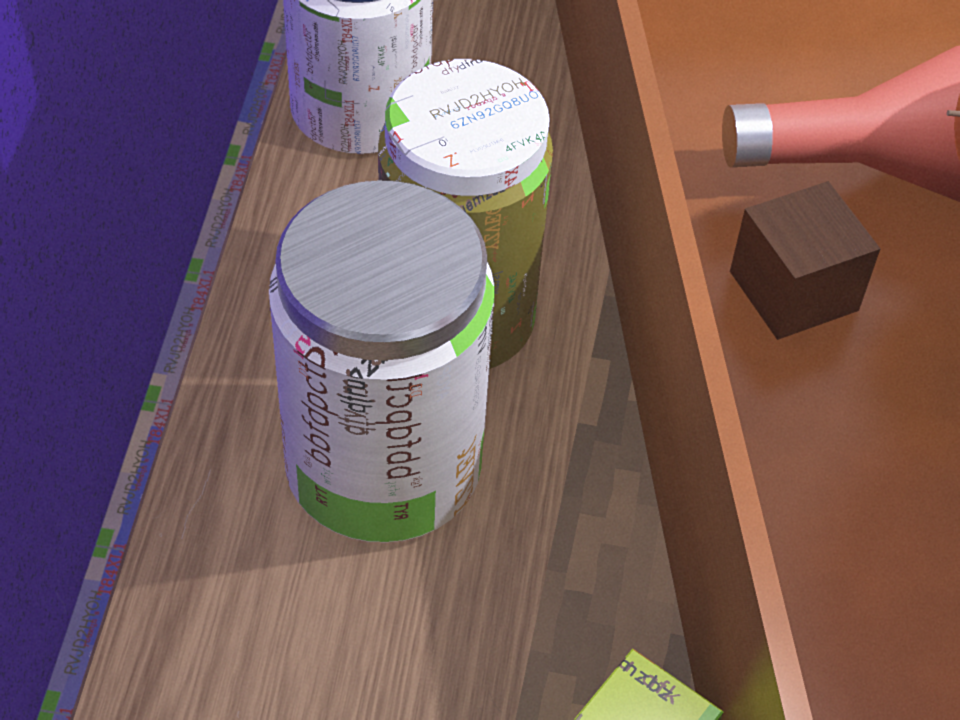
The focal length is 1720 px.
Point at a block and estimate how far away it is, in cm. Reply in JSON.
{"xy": [803, 259], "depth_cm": 77.4}
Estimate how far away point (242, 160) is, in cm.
175.1
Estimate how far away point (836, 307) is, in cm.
80.4
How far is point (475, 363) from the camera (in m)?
0.659
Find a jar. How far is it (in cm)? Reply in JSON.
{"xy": [382, 358], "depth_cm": 62.8}
